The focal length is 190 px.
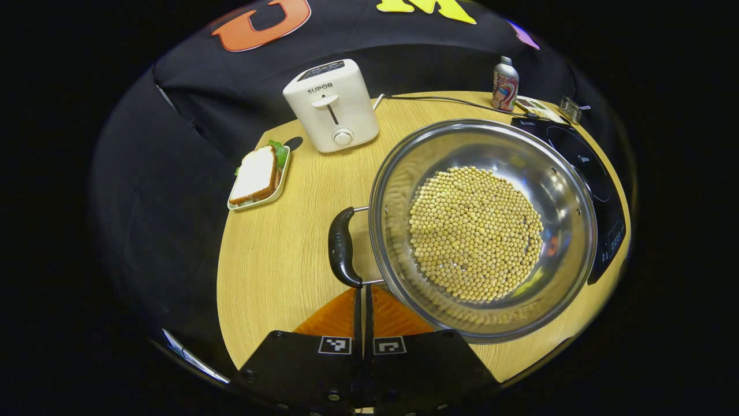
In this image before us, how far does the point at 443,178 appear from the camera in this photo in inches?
8.92

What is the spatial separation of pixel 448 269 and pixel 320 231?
0.171 metres

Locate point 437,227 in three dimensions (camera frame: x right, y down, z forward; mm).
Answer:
(81, 22, 202)

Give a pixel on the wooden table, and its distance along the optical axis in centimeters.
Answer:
[277, 248], 24.5 centimeters

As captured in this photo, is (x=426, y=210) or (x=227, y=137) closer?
(x=426, y=210)

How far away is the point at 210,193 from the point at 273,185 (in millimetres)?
396

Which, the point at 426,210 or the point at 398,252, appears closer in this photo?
the point at 398,252

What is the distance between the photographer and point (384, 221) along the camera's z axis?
16.4 centimetres

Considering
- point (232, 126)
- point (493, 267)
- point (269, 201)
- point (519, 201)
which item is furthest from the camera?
point (232, 126)

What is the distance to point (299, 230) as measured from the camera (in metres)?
0.253

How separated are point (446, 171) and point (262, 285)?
31.9 centimetres

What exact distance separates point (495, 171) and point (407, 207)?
145 millimetres

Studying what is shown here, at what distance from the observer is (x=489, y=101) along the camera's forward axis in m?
0.324

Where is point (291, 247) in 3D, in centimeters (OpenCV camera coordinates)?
(-10.9, 5.9, 24.1)

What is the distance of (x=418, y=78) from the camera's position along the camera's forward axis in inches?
15.34

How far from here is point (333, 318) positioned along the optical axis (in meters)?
0.093

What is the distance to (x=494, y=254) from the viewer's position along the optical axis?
168 mm

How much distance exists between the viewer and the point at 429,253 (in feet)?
0.619

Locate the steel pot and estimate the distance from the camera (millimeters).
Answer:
(484, 228), 187 millimeters
